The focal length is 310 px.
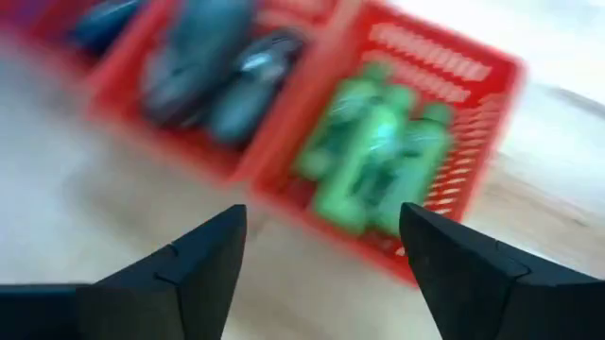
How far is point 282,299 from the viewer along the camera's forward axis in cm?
21.2

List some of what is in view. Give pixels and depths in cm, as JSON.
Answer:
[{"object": "green bottles", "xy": [373, 156], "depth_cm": 19.3}]

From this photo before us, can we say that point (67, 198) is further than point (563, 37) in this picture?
No

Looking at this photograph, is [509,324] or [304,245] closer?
[509,324]

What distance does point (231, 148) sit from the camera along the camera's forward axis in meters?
0.20

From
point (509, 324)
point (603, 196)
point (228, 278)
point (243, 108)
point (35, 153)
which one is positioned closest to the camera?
point (509, 324)

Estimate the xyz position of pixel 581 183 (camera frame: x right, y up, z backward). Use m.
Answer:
(0.207, -0.010, -0.225)

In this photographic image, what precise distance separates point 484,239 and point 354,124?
0.14 m

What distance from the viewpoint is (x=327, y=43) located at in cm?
19.4

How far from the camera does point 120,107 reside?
0.684 feet

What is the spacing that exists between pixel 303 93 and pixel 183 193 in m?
0.12

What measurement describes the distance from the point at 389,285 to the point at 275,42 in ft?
0.63

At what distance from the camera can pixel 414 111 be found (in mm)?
216

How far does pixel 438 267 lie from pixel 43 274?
26.8 centimetres

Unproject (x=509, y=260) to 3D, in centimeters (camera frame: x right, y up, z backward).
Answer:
(4.5, -1.9, -6.5)

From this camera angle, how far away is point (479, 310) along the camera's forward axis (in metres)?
0.07

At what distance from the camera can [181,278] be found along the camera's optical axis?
0.198 feet

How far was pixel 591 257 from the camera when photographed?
0.21 metres
